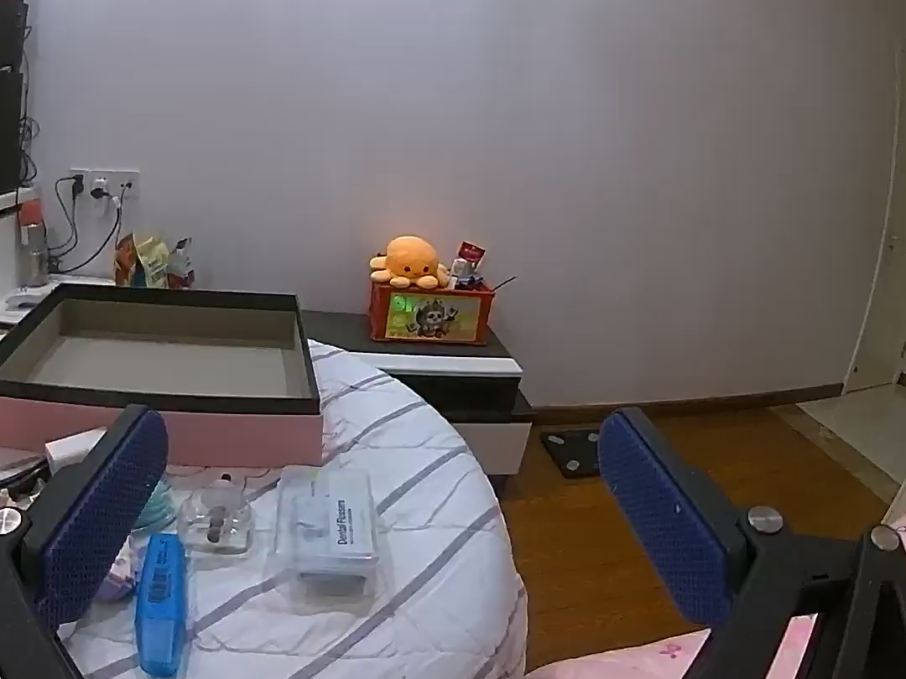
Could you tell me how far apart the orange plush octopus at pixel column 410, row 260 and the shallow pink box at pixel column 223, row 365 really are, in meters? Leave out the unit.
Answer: 0.896
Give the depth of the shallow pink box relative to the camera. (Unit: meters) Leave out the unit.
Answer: 0.492
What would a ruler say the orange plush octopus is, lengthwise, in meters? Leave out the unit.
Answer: 0.188
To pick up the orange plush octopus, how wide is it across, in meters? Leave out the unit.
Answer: 0.134
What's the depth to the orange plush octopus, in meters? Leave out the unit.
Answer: 1.349
